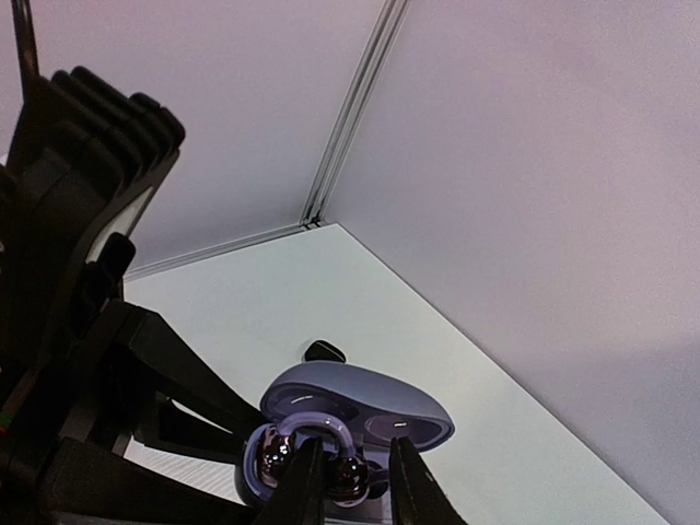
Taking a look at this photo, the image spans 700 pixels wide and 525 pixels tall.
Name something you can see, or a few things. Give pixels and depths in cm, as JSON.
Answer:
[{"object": "white table", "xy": [273, 306], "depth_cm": 54.9}, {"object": "small black case", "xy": [324, 351], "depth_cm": 49.5}, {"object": "clip-shaped purple earbud", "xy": [312, 420], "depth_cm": 9.6}]

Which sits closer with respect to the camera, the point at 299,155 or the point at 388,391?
the point at 388,391

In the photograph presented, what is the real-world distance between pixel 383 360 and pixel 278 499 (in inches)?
19.49

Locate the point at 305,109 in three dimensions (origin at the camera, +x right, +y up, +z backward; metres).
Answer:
(-0.081, 0.266, -0.617)

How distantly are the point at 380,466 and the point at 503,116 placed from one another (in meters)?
0.551

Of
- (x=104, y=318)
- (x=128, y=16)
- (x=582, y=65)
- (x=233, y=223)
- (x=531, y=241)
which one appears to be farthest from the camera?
(x=233, y=223)

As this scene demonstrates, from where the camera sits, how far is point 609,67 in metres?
0.387

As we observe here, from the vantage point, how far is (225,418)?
4.31 inches

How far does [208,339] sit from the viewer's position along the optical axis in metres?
0.460

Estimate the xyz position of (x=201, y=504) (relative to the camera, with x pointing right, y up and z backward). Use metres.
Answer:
(-0.040, -0.065, -0.080)

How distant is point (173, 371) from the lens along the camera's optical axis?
0.106 meters

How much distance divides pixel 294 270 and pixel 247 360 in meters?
0.209

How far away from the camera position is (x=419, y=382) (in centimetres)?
53.3

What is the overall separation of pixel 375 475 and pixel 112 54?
459 mm

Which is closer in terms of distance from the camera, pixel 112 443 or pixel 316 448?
pixel 316 448

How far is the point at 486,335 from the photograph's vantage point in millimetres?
633

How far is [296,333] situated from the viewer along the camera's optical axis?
20.80 inches

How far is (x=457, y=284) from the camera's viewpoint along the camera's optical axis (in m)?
0.648
